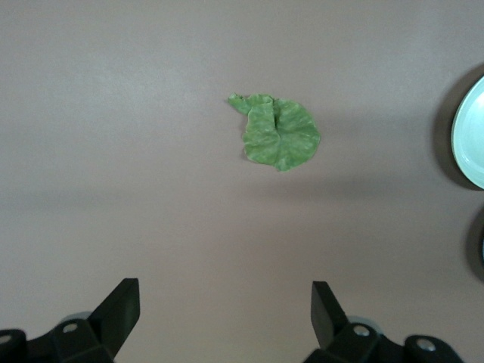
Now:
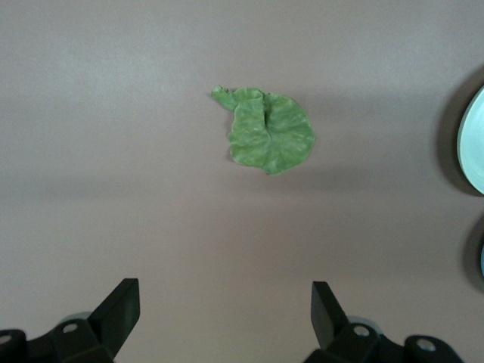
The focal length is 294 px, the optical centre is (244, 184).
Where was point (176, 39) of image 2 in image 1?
[197, 54]
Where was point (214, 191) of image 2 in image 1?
[230, 187]
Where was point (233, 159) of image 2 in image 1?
[247, 158]
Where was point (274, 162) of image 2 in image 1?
[283, 159]
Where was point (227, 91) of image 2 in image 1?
[241, 97]
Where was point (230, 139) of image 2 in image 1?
[244, 140]
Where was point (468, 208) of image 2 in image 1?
[467, 202]
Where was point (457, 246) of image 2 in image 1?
[459, 239]
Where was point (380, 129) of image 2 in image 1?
[379, 129]
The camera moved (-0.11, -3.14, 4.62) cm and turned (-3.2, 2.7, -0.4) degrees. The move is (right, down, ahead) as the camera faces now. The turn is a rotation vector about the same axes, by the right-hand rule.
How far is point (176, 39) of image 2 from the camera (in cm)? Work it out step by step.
Same point in image 1: (197, 54)
Lens distortion: small
Without the rotation = (197, 54) rotated by (3.2, -2.7, 0.4) degrees = (182, 32)
Disparity in y = 32 - 39 = -7 px, too small to triangulate
Estimated depth: about 35.7 cm
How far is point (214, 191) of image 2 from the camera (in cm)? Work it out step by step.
Same point in image 1: (230, 187)
Lens distortion: small
Without the rotation = (230, 187) rotated by (3.2, -2.7, 0.4) degrees = (216, 170)
Disparity in y = 170 - 191 = -21 px
Pixels from centre = 170 - 184 = -14 px
Depth = (focal length * move down - pixels from centre * move ahead) / disparity = (294 * (-3.14) - (-14) * 4.62) / (-21) = (-923.16 - (-64.68)) / (-21) = -858.48 / (-21) = 40.9 cm
